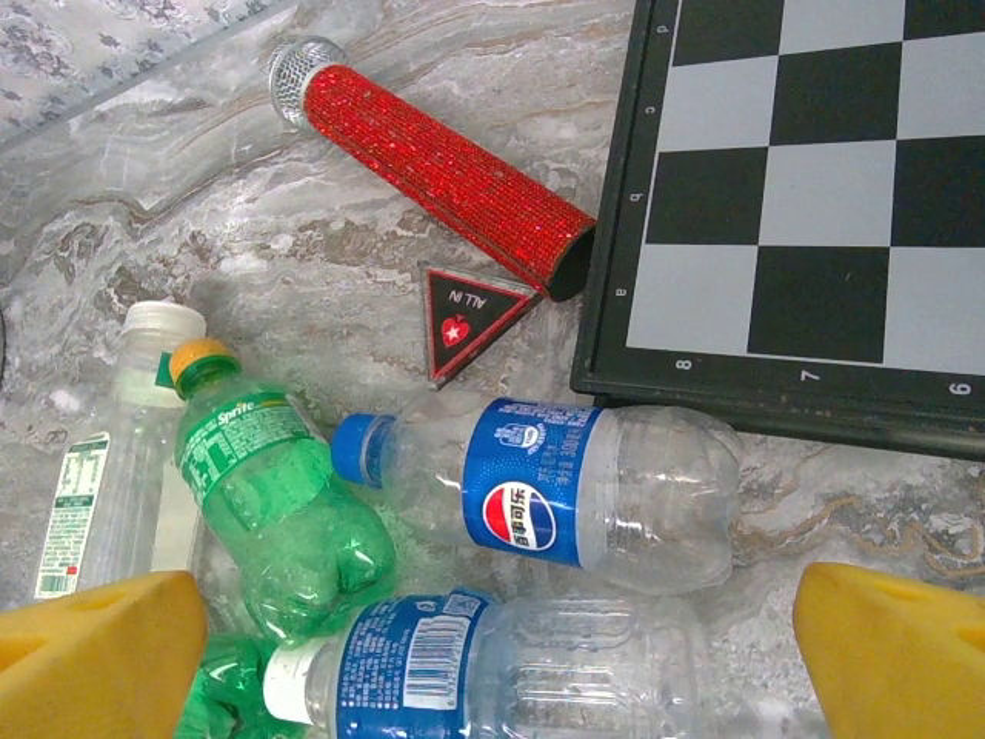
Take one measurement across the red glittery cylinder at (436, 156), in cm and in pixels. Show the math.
Actual size ≈ 3.8 cm
Edges: (410, 197), (454, 131)
Size in the image = √((454 - 410)² + (197 - 131)²) = 79 px
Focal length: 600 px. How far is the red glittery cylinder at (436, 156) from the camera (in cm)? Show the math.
Depth = focal length · actual size / size in the image = 600 · 3.8 / 79 = 28.9 cm
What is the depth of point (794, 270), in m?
0.202
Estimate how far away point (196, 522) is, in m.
0.321
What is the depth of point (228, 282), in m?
0.365
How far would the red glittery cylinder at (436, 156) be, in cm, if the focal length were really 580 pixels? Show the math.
Depth = focal length · actual size / size in the image = 580 · 3.8 / 79 = 27.9 cm
